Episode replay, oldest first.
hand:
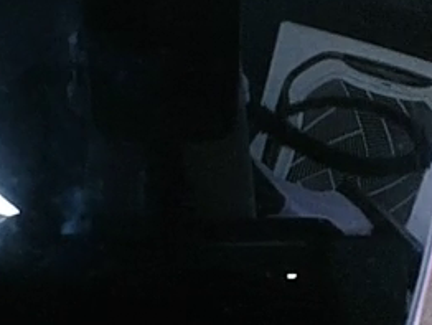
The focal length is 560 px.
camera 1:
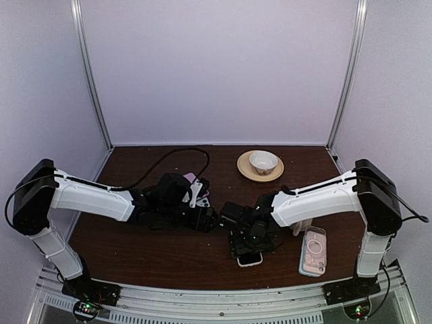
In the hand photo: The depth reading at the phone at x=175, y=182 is 7.9cm.
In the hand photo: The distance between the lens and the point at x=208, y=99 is 7.8cm.
